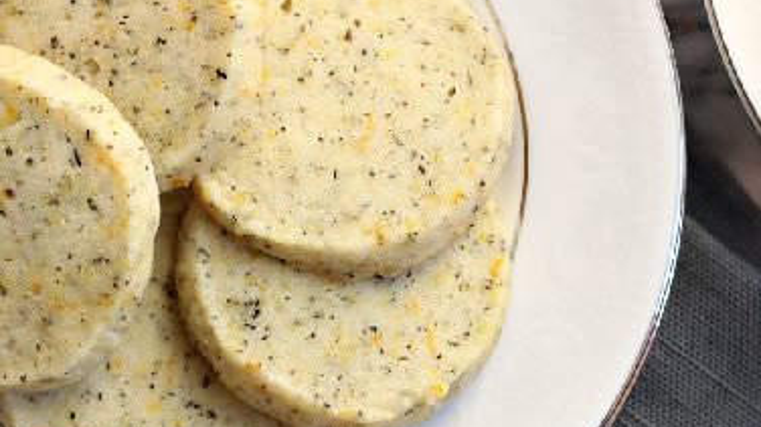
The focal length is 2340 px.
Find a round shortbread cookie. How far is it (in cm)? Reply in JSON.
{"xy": [345, 328], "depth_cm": 39.1}
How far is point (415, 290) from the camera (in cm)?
39.5
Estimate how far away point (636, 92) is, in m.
0.40
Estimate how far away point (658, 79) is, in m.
0.40
